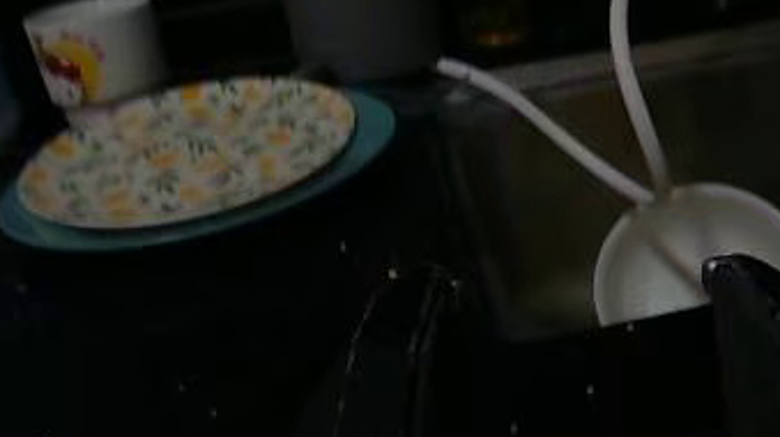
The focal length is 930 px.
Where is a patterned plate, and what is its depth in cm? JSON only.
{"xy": [192, 150], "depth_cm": 52.8}
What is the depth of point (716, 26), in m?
0.722
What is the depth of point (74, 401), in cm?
33.4
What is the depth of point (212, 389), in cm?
33.0
